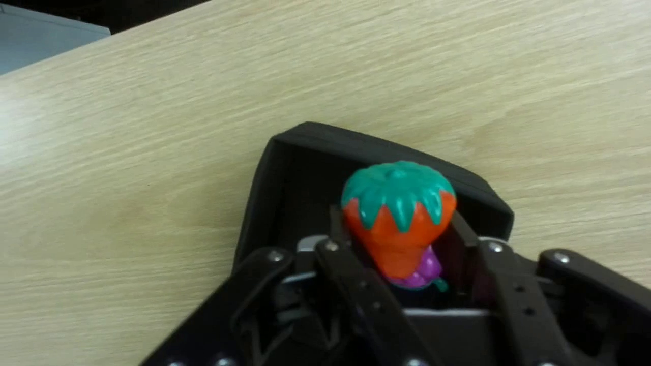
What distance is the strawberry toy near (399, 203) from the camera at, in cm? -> about 13.8 cm
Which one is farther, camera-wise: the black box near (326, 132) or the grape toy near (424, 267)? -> the black box
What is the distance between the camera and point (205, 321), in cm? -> about 9.0 cm
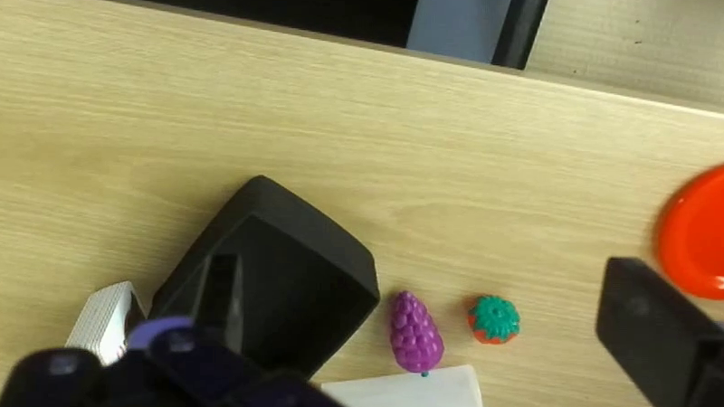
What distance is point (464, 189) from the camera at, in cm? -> about 57.9 cm
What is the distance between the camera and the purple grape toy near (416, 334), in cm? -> about 59.9 cm
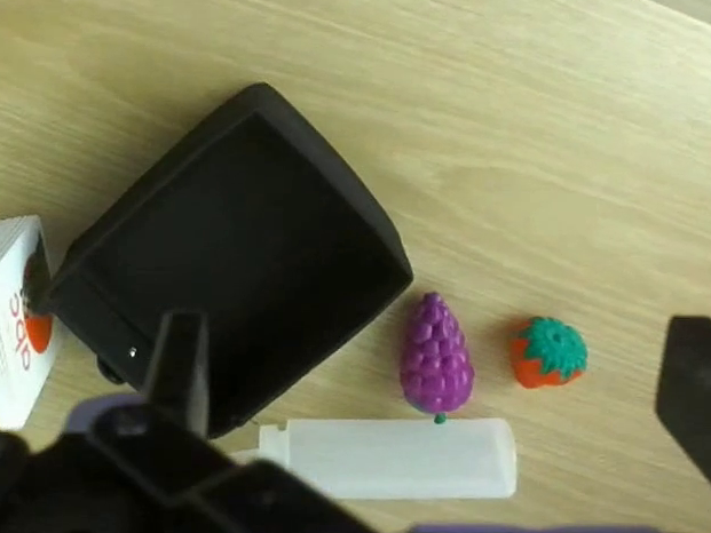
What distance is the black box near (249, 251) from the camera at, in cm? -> about 52.0 cm
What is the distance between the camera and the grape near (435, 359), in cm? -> about 52.6 cm
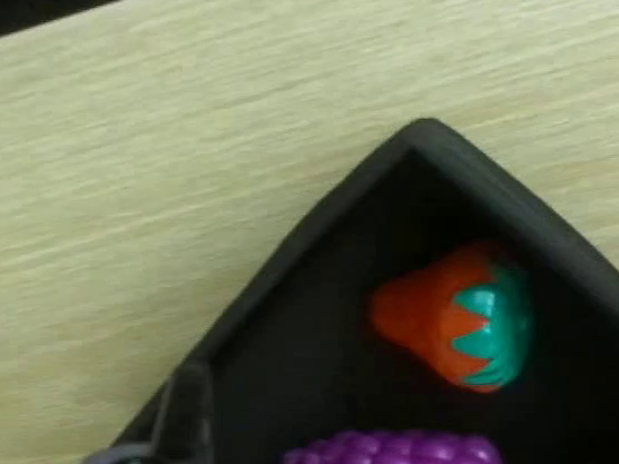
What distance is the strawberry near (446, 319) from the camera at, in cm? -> about 24.7 cm
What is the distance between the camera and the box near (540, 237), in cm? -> about 23.4 cm
